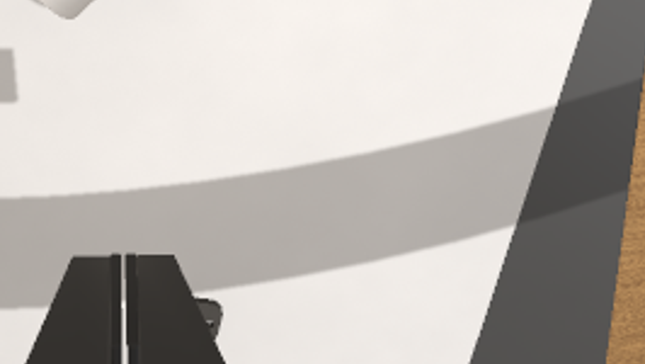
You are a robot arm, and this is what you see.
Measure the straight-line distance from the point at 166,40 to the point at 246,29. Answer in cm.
Roughly 3.1 cm.
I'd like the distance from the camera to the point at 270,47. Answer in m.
Roughly 0.312 m.
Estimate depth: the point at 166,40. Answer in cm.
Roughly 30.1 cm.
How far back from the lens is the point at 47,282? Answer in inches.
Roughly 13.7 in.
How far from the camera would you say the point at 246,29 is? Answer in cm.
Roughly 30.6 cm.
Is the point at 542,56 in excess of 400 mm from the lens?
No.
